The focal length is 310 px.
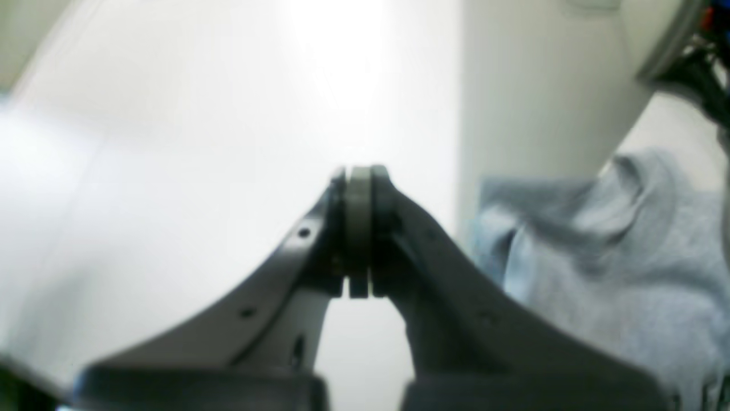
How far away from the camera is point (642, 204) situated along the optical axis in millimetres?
267

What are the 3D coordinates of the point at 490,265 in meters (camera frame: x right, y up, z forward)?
(0.107, -0.050, 0.267)

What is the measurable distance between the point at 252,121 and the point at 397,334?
29.0cm

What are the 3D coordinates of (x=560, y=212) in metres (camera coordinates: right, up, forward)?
(0.175, -0.006, 0.280)

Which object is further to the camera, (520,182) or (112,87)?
(112,87)

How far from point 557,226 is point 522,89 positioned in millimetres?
162

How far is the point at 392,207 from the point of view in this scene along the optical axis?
93 millimetres

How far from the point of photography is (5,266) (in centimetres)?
33.9

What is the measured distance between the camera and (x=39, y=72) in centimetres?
47.4

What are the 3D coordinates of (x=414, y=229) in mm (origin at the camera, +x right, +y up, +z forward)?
(13, -6, 83)

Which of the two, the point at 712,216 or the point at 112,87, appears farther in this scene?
the point at 112,87

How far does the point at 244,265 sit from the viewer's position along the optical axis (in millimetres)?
304

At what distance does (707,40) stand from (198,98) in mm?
582

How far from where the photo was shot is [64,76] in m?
0.461

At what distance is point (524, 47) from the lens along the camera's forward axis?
366 mm

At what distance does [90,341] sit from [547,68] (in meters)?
0.547

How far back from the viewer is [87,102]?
1.418ft

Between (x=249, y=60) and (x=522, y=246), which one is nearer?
(x=522, y=246)

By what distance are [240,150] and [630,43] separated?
1.501ft

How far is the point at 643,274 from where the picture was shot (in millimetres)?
254

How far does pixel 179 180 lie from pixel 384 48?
0.294 m
